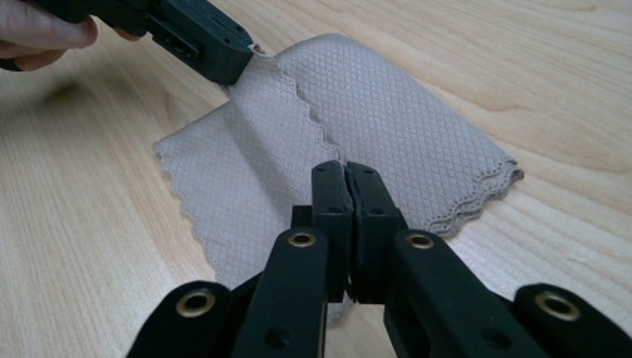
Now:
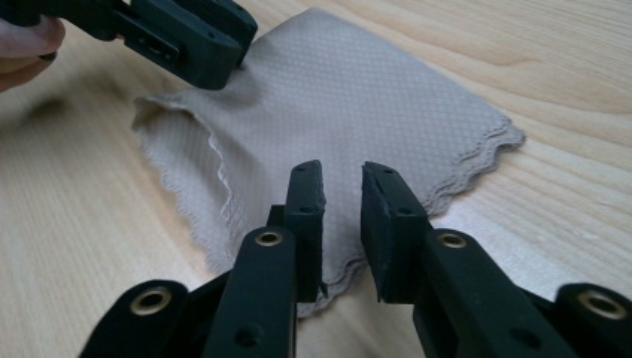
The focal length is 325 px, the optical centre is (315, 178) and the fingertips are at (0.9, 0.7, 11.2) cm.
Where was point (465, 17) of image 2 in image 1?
[463, 57]
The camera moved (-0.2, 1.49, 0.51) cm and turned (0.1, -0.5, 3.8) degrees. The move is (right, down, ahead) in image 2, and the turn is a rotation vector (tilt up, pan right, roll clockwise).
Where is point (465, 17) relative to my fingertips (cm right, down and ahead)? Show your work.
Same point in image 1: (463, 57)
Lens distortion: small
With the camera's turn undone = (463, 57) rotated by (-0.1, 0.5, -3.8) degrees = (458, 48)
Disparity in y = 48 − 17 = 31 px
Pixels from centre = 48 − 178 = -130 px
Depth = (focal length × move down − pixels from centre × move ahead) ÷ disparity = (325 × 1.49 − (-130) × 0.51) ÷ 31 = (484.25 − (-66.3)) ÷ 31 = 550.55 ÷ 31 = 17.8 cm
Right of the camera ≈ 8.3 cm
Down from the camera ≈ -9.0 cm
From the fingertips = (right, down, depth) − fingertips = (8.3, -9.0, 17.8) − (0.9, 0.7, 11.2) = (7.4, -9.7, 6.6) cm
Would the fingertips close on that exact spot? no
